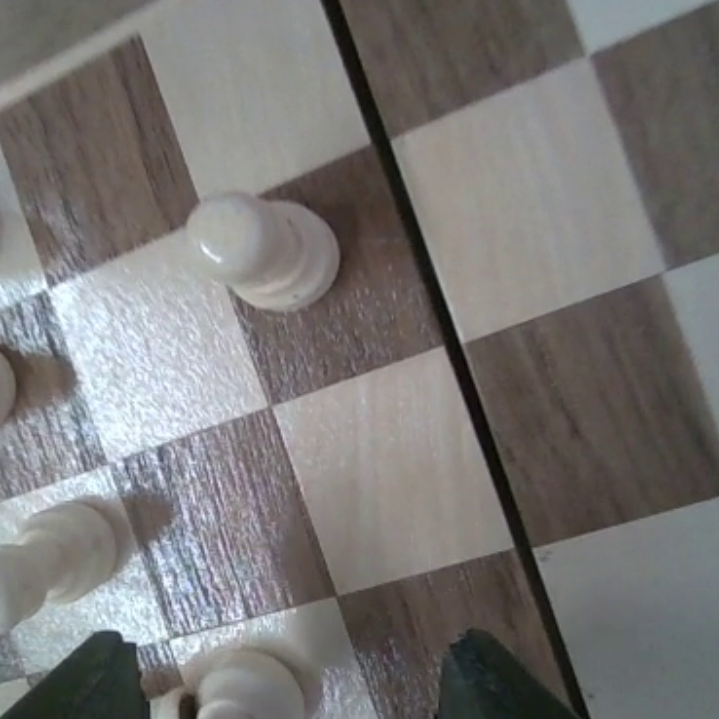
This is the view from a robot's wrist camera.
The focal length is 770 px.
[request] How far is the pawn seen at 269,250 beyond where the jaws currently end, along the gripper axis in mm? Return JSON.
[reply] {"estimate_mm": 17}
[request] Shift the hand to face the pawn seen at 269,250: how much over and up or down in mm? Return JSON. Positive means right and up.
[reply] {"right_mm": -3, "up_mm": 49}
